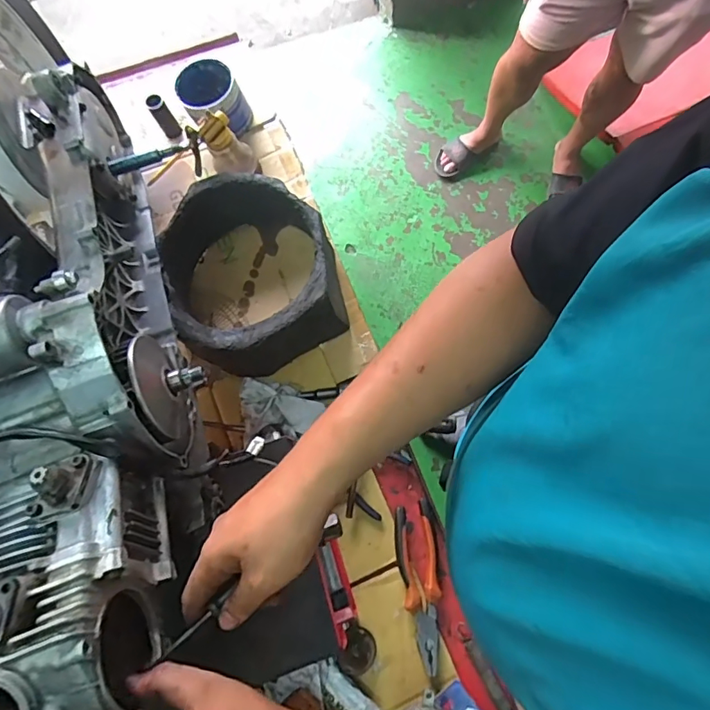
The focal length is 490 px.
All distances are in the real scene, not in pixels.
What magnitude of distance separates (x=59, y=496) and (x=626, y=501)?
0.371 meters

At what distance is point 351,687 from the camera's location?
0.651 metres

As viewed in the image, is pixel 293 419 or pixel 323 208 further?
pixel 323 208

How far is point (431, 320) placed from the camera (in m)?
0.364

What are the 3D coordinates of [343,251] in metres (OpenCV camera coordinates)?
(-0.033, -0.330, 1.549)

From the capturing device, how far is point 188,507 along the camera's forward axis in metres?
0.523

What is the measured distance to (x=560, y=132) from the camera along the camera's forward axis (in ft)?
5.051

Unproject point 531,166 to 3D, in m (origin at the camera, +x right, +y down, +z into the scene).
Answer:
(0.598, -0.639, 1.578)

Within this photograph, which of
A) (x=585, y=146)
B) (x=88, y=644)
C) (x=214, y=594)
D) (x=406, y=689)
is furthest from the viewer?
(x=585, y=146)

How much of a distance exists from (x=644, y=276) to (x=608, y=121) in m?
1.431

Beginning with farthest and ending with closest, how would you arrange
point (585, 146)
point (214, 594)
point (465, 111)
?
point (465, 111) → point (585, 146) → point (214, 594)

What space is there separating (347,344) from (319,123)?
3.817 ft

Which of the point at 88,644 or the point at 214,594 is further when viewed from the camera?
the point at 214,594

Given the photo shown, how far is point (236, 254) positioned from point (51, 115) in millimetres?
338

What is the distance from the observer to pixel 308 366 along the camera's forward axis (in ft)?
2.504

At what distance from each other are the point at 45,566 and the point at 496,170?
157.1cm

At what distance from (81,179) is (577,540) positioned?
0.532 meters

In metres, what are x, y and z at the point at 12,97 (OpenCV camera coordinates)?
(-0.386, -0.294, 0.574)

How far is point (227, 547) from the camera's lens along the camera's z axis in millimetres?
373

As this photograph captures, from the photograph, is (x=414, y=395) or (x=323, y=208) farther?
(x=323, y=208)

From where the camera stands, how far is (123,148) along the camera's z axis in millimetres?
674

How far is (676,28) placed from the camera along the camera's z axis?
33.86 inches

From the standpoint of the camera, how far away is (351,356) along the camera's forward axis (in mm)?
767
